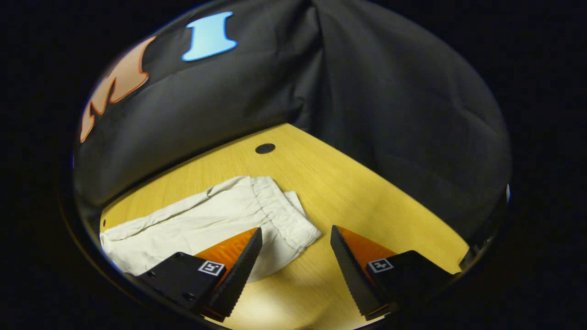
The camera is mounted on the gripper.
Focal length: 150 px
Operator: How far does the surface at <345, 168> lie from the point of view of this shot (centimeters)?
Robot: 28.0 cm
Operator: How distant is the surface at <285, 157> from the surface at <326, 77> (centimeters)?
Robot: 49.8 cm
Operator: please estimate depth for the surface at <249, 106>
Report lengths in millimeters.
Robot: 402 mm
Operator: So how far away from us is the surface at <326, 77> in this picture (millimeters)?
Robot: 520 mm
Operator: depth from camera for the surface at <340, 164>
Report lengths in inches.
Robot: 11.5 in
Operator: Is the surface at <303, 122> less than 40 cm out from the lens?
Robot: no
